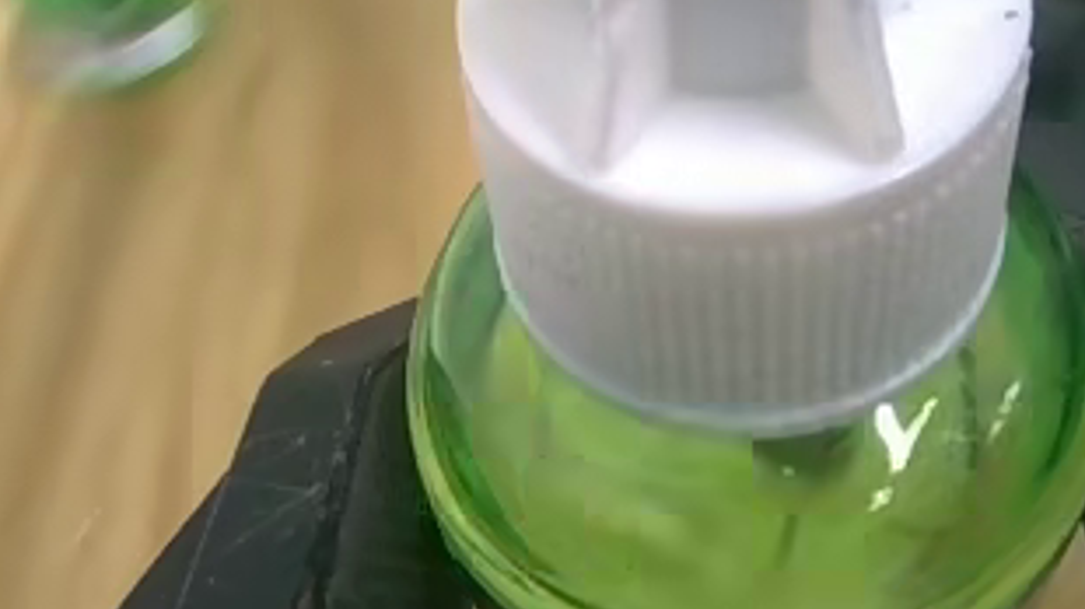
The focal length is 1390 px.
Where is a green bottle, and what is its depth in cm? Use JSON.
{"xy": [761, 372], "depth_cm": 6.6}
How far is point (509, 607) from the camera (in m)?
0.07
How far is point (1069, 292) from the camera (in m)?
0.08
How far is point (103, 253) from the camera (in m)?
0.32
